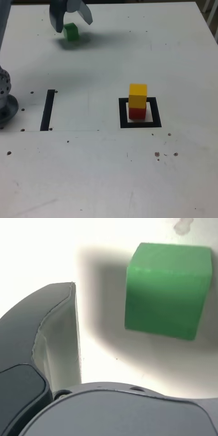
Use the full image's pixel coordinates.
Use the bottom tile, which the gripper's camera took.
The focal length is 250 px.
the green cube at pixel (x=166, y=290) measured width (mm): 39
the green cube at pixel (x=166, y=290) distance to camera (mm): 124
